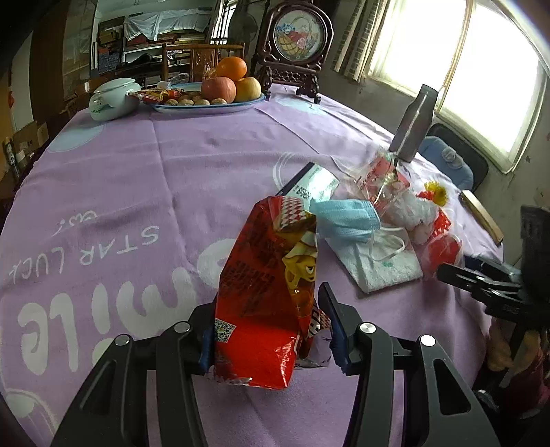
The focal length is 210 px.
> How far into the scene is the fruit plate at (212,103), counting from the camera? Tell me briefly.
About 37.4 centimeters from the camera.
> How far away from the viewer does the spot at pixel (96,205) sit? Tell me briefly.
Around 16.8 centimeters.
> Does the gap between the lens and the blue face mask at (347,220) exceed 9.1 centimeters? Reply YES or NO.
YES
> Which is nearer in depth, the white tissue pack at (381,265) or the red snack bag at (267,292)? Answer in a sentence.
The red snack bag sits closer.
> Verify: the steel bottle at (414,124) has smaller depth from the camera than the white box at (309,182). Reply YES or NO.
NO
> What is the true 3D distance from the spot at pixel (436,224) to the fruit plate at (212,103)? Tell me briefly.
~46.3 centimeters
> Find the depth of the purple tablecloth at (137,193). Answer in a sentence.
It's about 19.3 centimeters away.
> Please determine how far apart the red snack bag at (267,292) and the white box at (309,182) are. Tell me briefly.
roughly 15.4 centimeters
